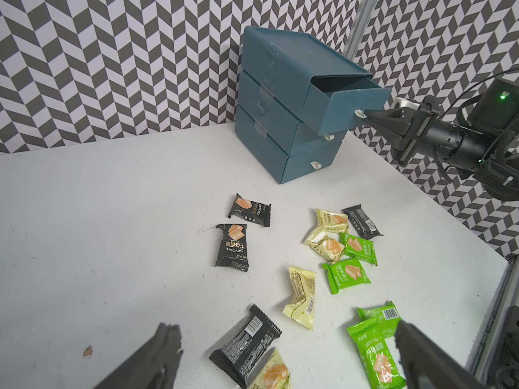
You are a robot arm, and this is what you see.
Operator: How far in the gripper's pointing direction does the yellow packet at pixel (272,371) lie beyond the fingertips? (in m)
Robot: Approximately 0.101 metres.
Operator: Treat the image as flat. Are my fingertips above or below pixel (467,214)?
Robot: In the image, the fingertips are below pixel (467,214).
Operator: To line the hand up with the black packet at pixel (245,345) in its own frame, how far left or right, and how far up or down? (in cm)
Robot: To center the black packet at pixel (245,345) on the tool axis, the gripper moves 3.6 centimetres to the left and 20.2 centimetres down.
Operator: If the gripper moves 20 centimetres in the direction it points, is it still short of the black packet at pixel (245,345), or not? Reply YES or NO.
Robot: NO
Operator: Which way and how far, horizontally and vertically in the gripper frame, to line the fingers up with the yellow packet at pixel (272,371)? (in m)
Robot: You'd move 0.002 metres to the left and 0.226 metres down.
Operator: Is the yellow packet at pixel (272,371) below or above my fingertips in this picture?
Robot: The yellow packet at pixel (272,371) appears below the fingertips in the picture.
